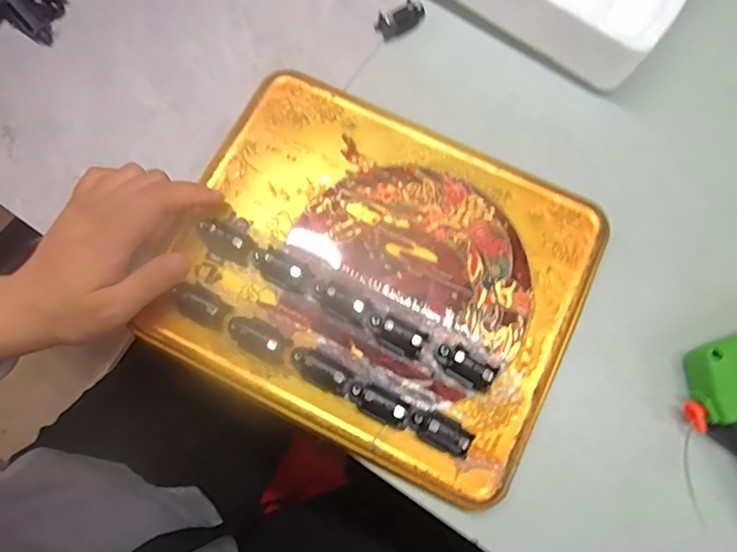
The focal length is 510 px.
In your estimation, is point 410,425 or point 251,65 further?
point 251,65

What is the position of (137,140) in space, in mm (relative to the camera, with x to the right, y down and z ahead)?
(-152, -90, 339)

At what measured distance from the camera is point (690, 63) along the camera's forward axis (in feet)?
1.152

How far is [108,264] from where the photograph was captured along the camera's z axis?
0.270m

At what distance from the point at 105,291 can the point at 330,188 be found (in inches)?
5.45

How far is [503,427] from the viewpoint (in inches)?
11.11

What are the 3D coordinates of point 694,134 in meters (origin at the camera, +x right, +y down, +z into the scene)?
(0.217, -0.094, 0.342)

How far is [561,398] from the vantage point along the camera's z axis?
29.6cm

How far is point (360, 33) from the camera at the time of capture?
360 mm

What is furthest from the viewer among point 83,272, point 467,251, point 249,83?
point 249,83

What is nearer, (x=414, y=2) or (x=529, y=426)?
(x=529, y=426)

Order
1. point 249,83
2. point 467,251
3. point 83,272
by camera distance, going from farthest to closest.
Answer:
point 249,83
point 467,251
point 83,272

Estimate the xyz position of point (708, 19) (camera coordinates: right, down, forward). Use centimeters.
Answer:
(23.6, -17.8, 35.7)

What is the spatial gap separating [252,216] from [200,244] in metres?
0.035

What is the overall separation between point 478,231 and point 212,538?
317mm

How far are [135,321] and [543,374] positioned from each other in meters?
0.231

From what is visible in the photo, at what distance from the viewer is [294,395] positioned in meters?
0.284

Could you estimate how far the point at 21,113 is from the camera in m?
0.340

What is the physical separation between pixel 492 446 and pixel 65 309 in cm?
23.8

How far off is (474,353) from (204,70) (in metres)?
0.257

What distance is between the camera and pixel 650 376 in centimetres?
29.7

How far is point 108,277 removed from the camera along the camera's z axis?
27.2 cm
